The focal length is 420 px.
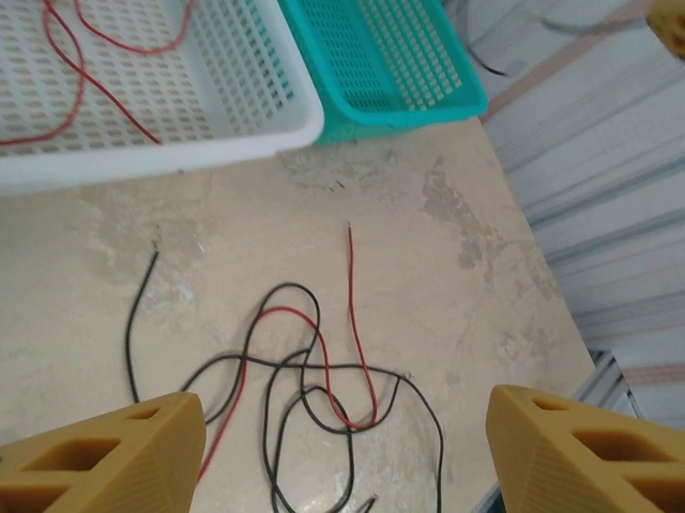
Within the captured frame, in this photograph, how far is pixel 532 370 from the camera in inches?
22.26

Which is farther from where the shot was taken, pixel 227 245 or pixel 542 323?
pixel 542 323

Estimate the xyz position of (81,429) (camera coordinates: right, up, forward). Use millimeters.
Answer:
(-45, -31, 72)

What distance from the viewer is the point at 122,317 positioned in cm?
30.3

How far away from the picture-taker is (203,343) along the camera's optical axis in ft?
1.085

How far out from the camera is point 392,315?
1.488ft

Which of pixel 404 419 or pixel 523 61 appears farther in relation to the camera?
pixel 523 61

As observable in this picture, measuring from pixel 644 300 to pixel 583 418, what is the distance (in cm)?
73.3

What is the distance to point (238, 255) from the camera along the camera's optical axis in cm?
37.3

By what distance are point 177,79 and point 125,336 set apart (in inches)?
9.45

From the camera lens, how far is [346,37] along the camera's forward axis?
565 mm

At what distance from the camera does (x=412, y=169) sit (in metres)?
0.560

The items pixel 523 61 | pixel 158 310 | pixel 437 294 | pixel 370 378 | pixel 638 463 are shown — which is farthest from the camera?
pixel 523 61

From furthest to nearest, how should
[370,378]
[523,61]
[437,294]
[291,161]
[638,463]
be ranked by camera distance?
[523,61]
[437,294]
[291,161]
[370,378]
[638,463]

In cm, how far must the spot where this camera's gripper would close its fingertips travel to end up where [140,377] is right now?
25.5

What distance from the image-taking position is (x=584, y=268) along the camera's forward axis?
2.328ft

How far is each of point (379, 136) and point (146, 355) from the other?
37.7cm

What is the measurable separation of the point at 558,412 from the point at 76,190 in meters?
0.345

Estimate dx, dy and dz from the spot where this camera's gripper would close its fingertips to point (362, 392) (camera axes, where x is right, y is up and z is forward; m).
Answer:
(0.022, -0.099, 0.306)

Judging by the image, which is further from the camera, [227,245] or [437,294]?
[437,294]

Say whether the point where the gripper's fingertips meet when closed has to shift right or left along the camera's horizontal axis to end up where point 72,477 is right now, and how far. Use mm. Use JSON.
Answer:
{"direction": "left", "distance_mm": 39}

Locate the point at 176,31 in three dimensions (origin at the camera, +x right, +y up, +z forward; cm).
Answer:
(-15.9, 21.9, 40.6)

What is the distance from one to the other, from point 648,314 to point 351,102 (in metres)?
0.572

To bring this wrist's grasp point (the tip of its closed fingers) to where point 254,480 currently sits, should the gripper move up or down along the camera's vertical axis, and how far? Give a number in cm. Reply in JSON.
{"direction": "down", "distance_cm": 14.0}

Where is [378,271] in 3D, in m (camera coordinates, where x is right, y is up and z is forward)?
(0.044, -0.020, 0.462)

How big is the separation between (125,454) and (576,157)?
772 mm

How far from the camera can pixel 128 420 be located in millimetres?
76
